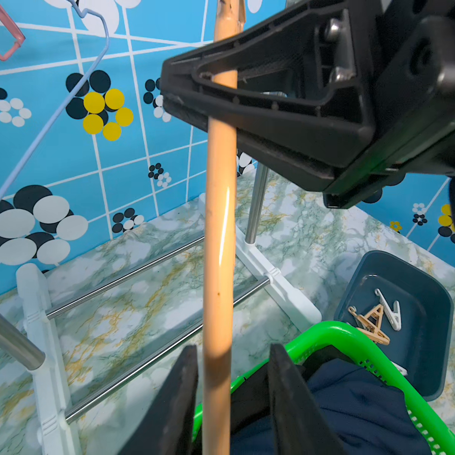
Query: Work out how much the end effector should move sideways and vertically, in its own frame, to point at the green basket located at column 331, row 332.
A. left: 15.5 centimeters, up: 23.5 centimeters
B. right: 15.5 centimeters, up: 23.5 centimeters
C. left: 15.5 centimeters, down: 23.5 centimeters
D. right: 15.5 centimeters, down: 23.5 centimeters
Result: D
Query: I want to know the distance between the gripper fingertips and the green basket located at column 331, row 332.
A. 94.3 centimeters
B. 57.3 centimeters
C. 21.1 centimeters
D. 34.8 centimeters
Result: D
